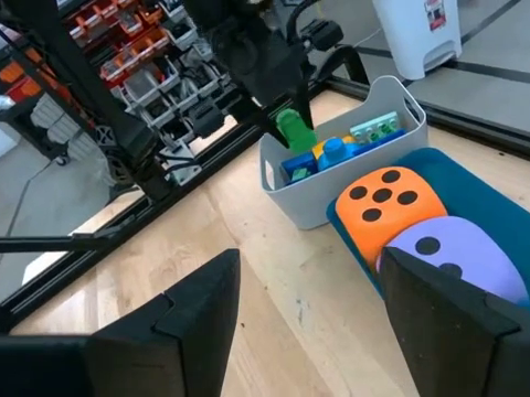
Q: Do you need to move left to be aligned with the purple die near (x=445, y=240)? Yes or no?
A: no
Q: How far does the purple die near (x=445, y=240) lie from the point of view of this shot? Use cm.
A: approximately 25.8 centimetres
Q: Compared with the jaws, is the orange die near (x=389, y=200) on the left or the right?
A: right
Q: How far ahead of your fingertips is the orange die near (x=389, y=200), counting only the way the gripper faces? Use cm.
A: approximately 19.3 centimetres
